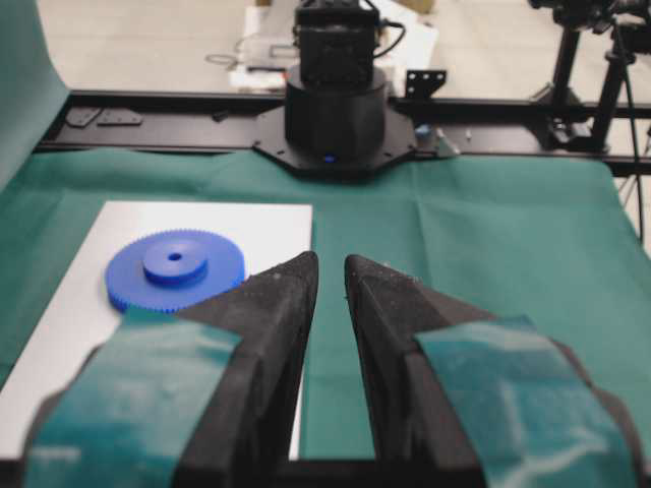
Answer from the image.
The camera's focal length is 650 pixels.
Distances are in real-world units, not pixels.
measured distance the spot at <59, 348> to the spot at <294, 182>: 0.33 meters.
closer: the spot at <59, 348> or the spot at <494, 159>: The spot at <59, 348>.
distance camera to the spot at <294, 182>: 0.74 meters.
